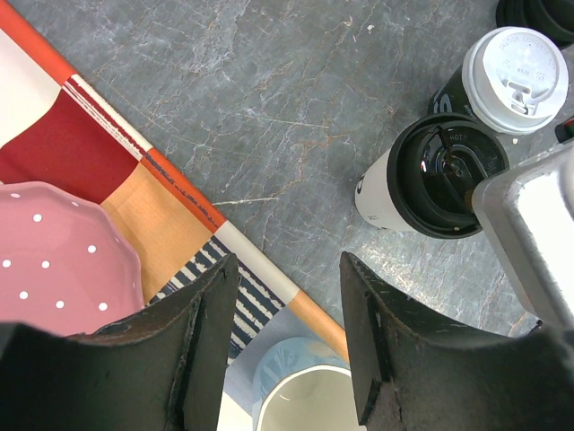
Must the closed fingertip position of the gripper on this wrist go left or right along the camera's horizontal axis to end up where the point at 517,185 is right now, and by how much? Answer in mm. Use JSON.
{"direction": "right", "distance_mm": 50}

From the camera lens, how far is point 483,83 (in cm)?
27.2

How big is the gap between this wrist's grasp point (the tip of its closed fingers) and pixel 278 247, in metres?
0.189

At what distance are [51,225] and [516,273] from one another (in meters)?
0.335

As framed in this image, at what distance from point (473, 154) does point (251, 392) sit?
0.271m

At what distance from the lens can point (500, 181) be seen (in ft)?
0.269

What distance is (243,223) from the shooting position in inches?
13.16

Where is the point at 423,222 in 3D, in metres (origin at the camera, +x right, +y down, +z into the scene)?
(0.091, 0.004, 0.242)

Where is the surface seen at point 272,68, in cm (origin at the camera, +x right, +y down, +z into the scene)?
(-2.0, -14.8, 35.2)

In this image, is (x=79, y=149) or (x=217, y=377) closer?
(x=217, y=377)

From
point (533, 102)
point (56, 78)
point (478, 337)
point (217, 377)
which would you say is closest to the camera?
point (478, 337)

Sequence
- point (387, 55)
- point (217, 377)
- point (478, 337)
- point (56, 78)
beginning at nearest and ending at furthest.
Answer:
point (478, 337) < point (217, 377) < point (56, 78) < point (387, 55)

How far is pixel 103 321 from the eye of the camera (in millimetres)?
298

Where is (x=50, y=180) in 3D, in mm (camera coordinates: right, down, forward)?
(-213, -32, 307)

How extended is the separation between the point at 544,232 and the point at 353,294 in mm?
59

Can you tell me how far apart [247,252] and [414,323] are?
0.822 feet

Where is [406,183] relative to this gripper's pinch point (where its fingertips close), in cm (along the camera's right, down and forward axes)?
(7.9, -4.1, 8.9)

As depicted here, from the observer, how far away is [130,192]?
0.316 meters

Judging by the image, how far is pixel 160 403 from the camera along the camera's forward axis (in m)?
0.064

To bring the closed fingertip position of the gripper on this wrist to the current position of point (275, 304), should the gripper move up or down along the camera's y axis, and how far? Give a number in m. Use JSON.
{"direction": "down", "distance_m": 0.063}

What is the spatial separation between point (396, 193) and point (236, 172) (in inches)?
6.32

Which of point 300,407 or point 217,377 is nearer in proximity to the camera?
point 217,377

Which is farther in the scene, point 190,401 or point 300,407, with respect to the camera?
point 300,407

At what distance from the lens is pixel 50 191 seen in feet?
0.950

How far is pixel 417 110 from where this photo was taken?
0.374 meters

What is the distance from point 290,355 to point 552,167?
223mm

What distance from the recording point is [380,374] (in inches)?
3.27
